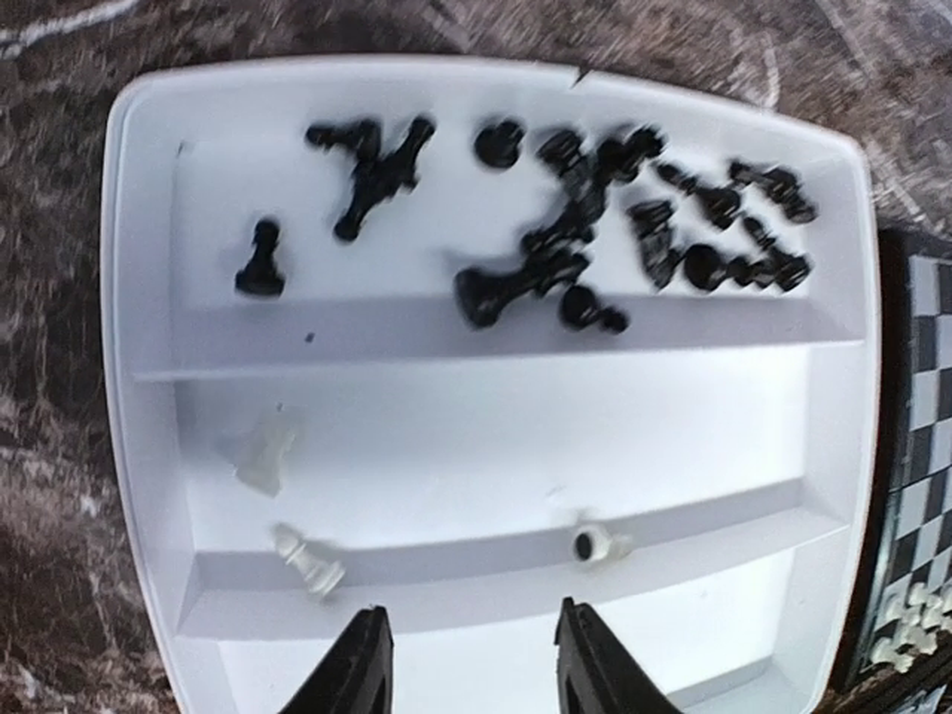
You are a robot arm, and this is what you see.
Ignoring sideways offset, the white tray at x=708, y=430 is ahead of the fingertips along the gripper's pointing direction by 0.10 m.
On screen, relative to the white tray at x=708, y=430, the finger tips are lower.
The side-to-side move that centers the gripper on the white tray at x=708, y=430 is 0.09 m right.
